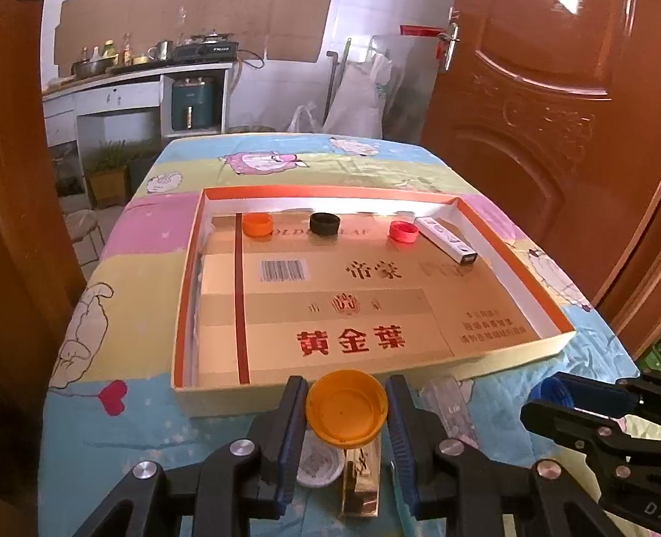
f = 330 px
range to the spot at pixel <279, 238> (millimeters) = 300
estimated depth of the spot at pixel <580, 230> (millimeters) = 539
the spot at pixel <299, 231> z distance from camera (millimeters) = 318
